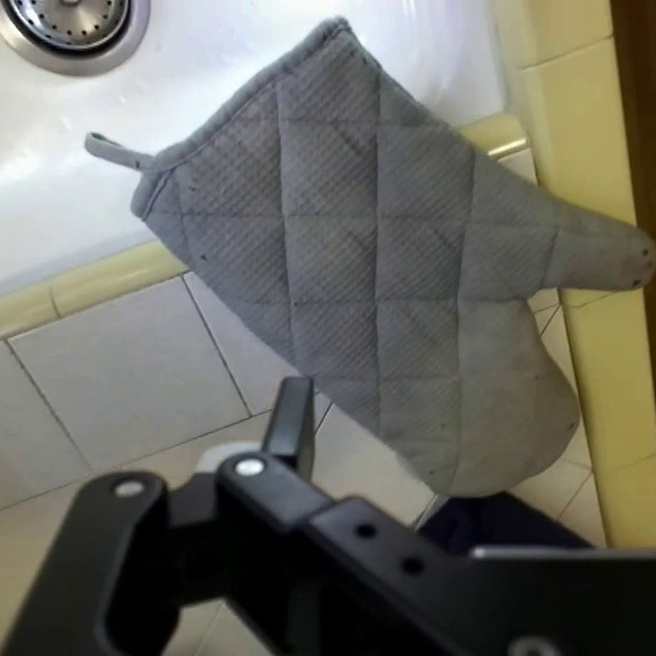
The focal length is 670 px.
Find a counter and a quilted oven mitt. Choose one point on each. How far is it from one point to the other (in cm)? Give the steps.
Counter: at (131, 376), depth ≈ 40.8 cm
Quilted oven mitt: at (372, 268), depth ≈ 36.1 cm
Gap across the image ≈ 15.9 cm
Depth gap = 40.8 − 36.1 = 4.7 cm
Distance = √(gap across the image² + depth gap²) = √(15.9² + 4.7²) = 16.6 cm
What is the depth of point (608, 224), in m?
0.374
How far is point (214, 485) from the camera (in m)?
0.113
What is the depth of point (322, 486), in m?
0.467
